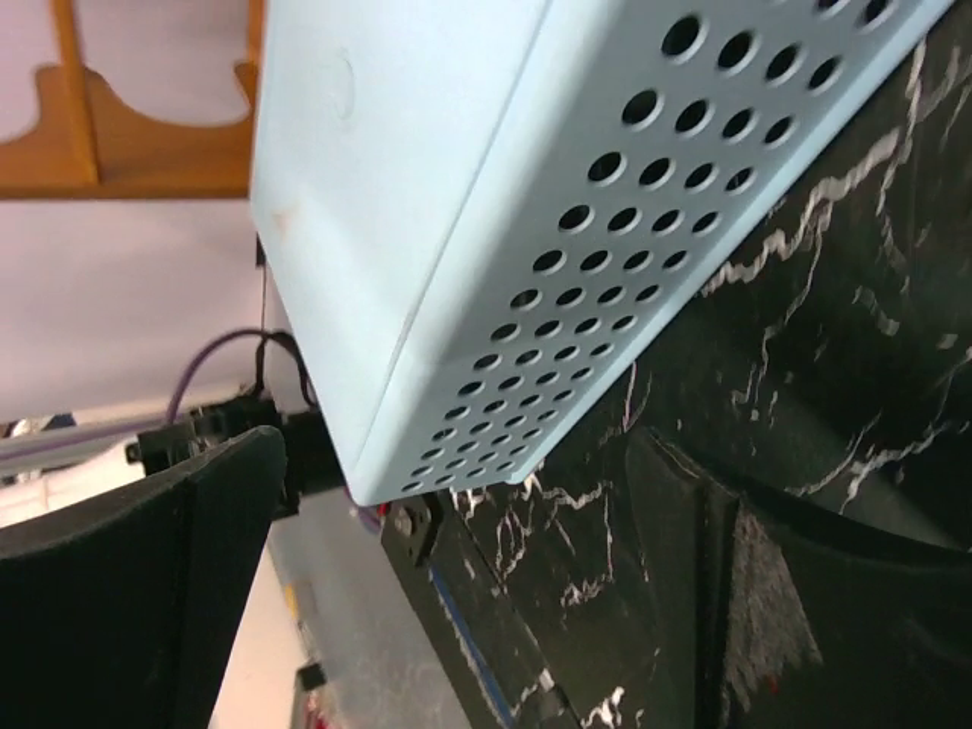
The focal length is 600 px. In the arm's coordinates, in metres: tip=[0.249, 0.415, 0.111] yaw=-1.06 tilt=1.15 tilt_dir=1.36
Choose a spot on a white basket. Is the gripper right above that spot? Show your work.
White basket: at (504, 186)
Spot straight below the gripper: (696, 389)
Gap right in the picture: about 0.010 m, ignoring height (the point only appears left of the landing spot because of the viewpoint)
Gap up in the picture: about 0.060 m
Picture right, in the arm's axes = (cos(yaw), sin(yaw)) = (cos(-1.06), sin(-1.06)) = (0.489, -0.872)
Picture up, in the arm's axes = (-sin(yaw), cos(yaw)) = (0.872, 0.489)
Move = gap right * picture right + gap up * picture up = 0.010 * (0.489, -0.872) + 0.060 * (0.872, 0.489) = (0.057, 0.021) m
Goal = tip + move = (0.249, 0.415) + (0.057, 0.021) = (0.306, 0.436) m
Length of the move = sqrt(0.057^2 + 0.021^2) = 0.061 m
Lined up (within 0.02 m)? 0.061 >= 0.02, so no
